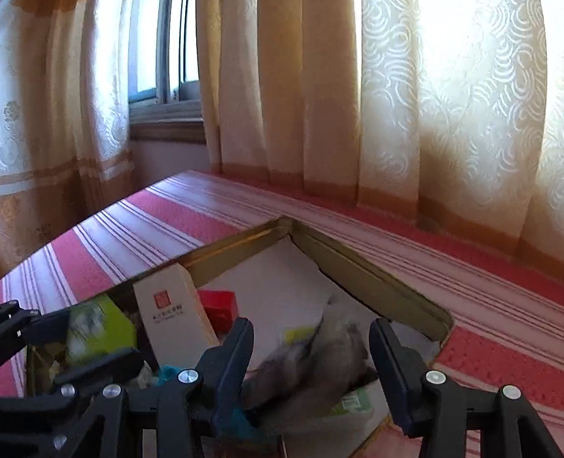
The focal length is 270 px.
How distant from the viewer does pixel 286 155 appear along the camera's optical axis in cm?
43.3

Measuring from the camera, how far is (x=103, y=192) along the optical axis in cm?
74.3

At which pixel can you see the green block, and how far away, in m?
(94, 329), 0.112 m

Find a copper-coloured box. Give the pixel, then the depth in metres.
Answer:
(254, 452), 0.111 metres

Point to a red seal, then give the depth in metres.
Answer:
(161, 298), 0.168 metres

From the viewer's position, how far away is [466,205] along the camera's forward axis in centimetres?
30.6

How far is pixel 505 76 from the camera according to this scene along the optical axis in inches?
7.41

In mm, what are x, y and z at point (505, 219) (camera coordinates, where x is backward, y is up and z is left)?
(-268, 20, -292)

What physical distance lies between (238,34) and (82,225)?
16.24 inches

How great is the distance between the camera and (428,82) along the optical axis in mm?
291

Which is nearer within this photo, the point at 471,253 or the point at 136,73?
the point at 471,253

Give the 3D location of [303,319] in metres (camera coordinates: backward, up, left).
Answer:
(-0.217, -0.076, -0.017)

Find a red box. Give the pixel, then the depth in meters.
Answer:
(218, 307), 0.192 meters

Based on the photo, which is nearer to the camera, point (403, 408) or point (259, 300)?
point (403, 408)

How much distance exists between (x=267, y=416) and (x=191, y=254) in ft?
0.538

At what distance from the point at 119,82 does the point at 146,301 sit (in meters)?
0.817

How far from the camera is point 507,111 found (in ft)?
0.682

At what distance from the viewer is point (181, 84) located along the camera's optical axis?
72.9 cm

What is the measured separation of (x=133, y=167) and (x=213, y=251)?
753mm

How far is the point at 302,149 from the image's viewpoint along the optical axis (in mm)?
413

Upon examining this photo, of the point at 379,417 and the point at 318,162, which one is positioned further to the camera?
the point at 318,162
